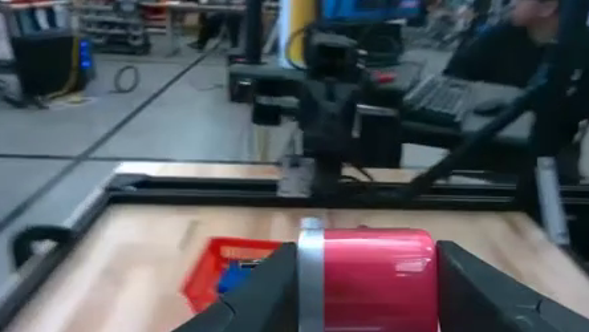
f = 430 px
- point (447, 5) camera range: 4.89 m.
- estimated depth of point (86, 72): 4.21 m.
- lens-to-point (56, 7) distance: 4.28 m.
